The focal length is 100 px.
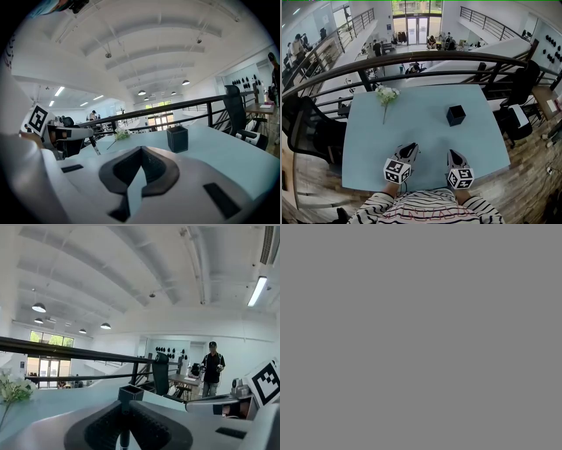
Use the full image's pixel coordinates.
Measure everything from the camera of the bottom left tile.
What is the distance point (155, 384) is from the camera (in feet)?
4.07

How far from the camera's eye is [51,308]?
181.97 inches

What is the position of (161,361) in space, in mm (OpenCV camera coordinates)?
(329, 342, 1454)

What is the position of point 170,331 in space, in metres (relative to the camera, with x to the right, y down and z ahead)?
(1.389, -0.295, 4.488)

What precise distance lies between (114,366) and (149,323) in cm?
335.4

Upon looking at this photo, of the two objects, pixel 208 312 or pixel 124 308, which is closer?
pixel 208 312

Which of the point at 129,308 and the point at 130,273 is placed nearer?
the point at 130,273

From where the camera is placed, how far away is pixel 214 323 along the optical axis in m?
3.58

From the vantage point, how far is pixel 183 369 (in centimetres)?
526.8

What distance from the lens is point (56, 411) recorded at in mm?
245

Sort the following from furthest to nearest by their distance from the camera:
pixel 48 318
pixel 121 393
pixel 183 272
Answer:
pixel 48 318 > pixel 183 272 > pixel 121 393

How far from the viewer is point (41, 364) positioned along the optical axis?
4.86m

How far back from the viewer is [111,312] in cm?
610.9

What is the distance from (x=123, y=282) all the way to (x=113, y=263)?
1.03 m

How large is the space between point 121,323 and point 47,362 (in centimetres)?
617.5

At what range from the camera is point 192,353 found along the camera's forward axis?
5530 mm

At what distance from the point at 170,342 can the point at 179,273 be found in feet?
13.28

